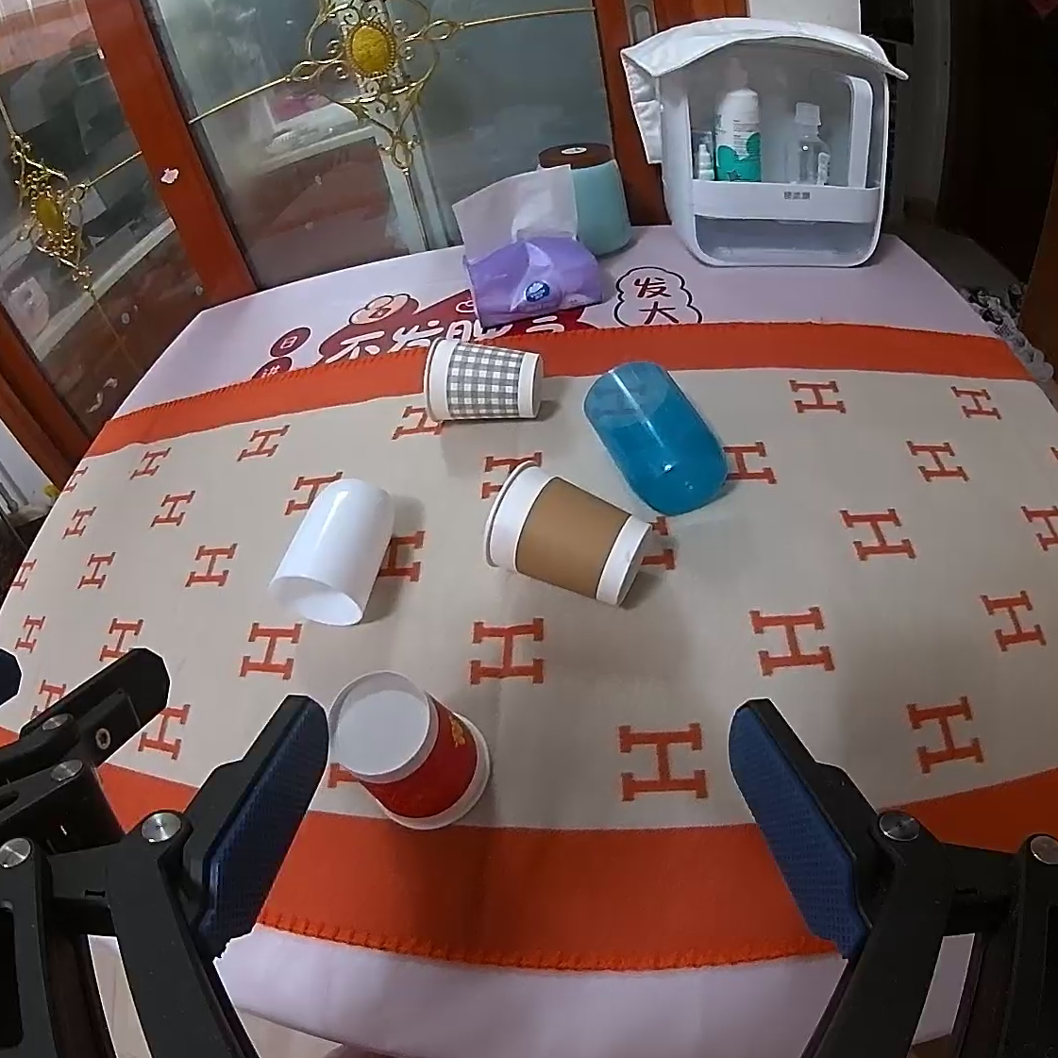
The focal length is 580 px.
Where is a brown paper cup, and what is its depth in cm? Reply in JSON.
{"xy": [552, 533], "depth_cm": 33.6}
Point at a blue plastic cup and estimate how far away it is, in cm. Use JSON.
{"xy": [652, 430], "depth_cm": 38.2}
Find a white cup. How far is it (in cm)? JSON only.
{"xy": [327, 571], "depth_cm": 35.5}
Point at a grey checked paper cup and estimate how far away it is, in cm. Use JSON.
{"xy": [468, 379], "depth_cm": 45.1}
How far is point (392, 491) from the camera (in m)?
0.467
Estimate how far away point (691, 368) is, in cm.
50.1
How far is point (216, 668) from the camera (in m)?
0.389
